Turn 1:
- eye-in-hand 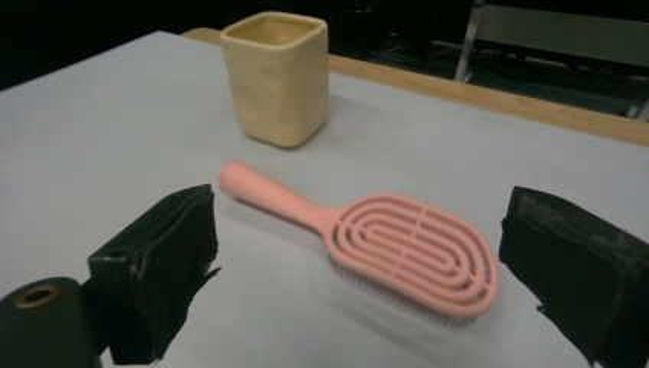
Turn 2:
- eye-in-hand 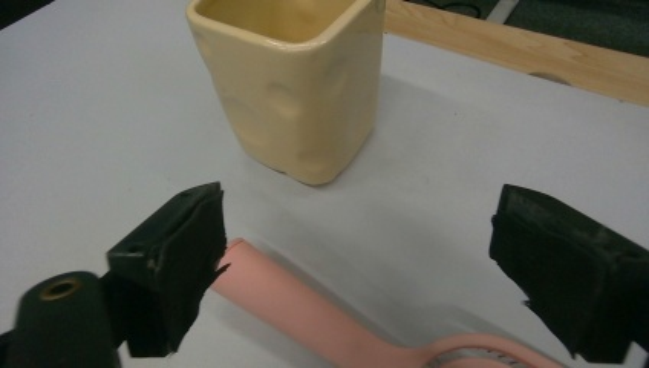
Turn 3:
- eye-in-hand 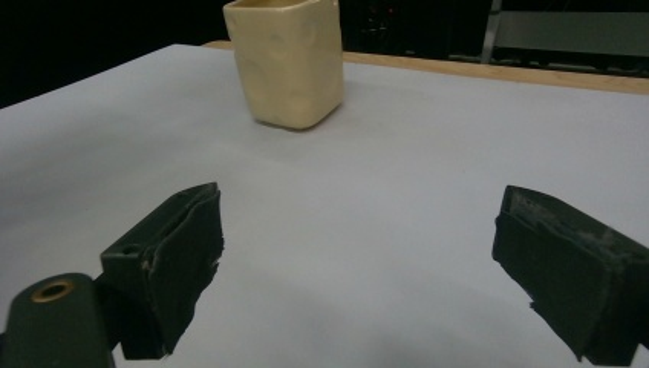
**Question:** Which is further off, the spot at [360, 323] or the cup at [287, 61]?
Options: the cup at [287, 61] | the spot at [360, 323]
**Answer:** the cup at [287, 61]

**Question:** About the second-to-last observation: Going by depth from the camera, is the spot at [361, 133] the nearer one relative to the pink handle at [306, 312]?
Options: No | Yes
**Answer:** No

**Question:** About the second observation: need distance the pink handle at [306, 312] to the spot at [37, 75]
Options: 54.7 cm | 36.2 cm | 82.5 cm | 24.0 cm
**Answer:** 36.2 cm

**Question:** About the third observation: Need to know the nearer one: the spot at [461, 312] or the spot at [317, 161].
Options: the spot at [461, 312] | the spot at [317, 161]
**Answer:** the spot at [461, 312]

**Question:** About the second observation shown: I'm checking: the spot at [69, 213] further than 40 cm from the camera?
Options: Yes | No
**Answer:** No

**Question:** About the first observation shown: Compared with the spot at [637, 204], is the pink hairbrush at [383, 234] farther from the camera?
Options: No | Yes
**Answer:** No

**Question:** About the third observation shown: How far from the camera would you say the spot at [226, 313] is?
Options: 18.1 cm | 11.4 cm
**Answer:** 18.1 cm

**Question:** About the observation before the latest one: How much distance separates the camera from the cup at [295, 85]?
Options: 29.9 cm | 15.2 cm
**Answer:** 15.2 cm

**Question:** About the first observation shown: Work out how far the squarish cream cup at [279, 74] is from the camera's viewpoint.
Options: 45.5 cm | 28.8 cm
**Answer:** 28.8 cm

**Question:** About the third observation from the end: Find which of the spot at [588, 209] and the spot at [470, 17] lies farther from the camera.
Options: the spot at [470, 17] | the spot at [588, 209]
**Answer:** the spot at [470, 17]

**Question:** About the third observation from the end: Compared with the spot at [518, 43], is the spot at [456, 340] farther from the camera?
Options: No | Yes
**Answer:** No

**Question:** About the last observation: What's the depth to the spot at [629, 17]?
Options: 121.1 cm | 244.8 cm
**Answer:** 121.1 cm

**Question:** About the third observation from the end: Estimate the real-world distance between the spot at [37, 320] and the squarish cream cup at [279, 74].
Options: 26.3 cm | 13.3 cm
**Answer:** 26.3 cm

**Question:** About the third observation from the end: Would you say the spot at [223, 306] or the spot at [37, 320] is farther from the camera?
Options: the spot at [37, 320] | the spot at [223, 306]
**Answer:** the spot at [223, 306]

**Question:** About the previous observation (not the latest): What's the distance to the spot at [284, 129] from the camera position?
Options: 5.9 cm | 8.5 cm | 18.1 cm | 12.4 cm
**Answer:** 18.1 cm

